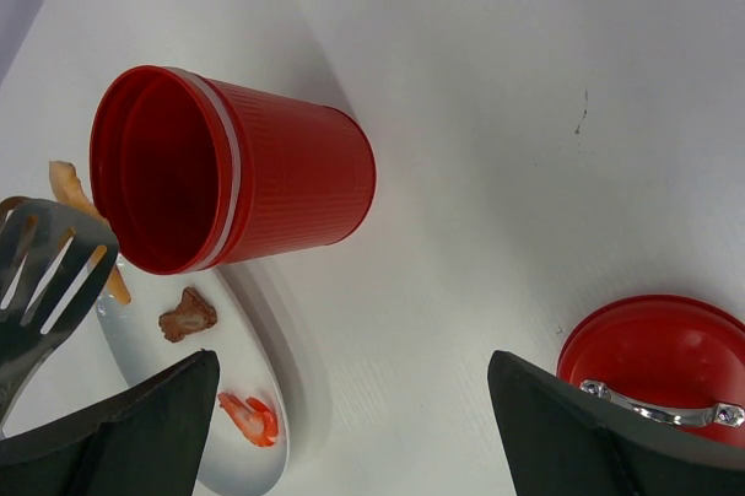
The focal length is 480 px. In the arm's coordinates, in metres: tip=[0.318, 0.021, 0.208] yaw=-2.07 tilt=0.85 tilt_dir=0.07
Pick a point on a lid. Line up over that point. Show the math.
Lid: at (667, 350)
Where the gripper would land: (510, 280)
Error right in the image: about 0.090 m
Error up in the image: about -0.029 m
Image right, in the arm's axes = (cos(yaw), sin(yaw)) = (cos(-2.07), sin(-2.07)) = (-0.479, -0.878)
Image up, in the arm's axes = (-sin(yaw), cos(yaw)) = (0.878, -0.479)
Move = error right * image right + error up * image up = 0.090 * (-0.479, -0.878) + (-0.029) * (0.878, -0.479) = (-0.069, -0.065) m
Target = tip + move = (0.318, 0.021) + (-0.069, -0.065) = (0.249, -0.044) m
Length of the move = sqrt((-0.069)^2 + (-0.065)^2) = 0.095 m
Already lined up (within 0.02 m)? 0.095 >= 0.02, so no
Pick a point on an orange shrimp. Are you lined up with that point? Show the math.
Orange shrimp: at (252, 416)
Where the gripper would land: (510, 280)
Error right in the image: about -0.222 m
Error up in the image: about -0.138 m
Image right, in the arm's axes = (cos(yaw), sin(yaw)) = (cos(-2.07), sin(-2.07)) = (-0.479, -0.878)
Image up, in the arm's axes = (-sin(yaw), cos(yaw)) = (0.878, -0.479)
Move = error right * image right + error up * image up = -0.222 * (-0.479, -0.878) + (-0.138) * (0.878, -0.479) = (-0.015, 0.261) m
Target = tip + move = (0.318, 0.021) + (-0.015, 0.261) = (0.303, 0.282) m
Length of the move = sqrt((-0.015)^2 + 0.261^2) = 0.261 m
Lined up (within 0.02 m)? 0.261 >= 0.02, so no
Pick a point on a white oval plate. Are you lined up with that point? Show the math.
White oval plate: at (238, 469)
Where the gripper would land: (510, 280)
Error right in the image: about -0.243 m
Error up in the image: about -0.197 m
Image right, in the arm's axes = (cos(yaw), sin(yaw)) = (cos(-2.07), sin(-2.07)) = (-0.479, -0.878)
Image up, in the arm's axes = (-sin(yaw), cos(yaw)) = (0.878, -0.479)
Move = error right * image right + error up * image up = -0.243 * (-0.479, -0.878) + (-0.197) * (0.878, -0.479) = (-0.057, 0.308) m
Target = tip + move = (0.318, 0.021) + (-0.057, 0.308) = (0.261, 0.329) m
Length of the move = sqrt((-0.057)^2 + 0.308^2) = 0.313 m
Lined up (within 0.02 m)? 0.313 >= 0.02, so no
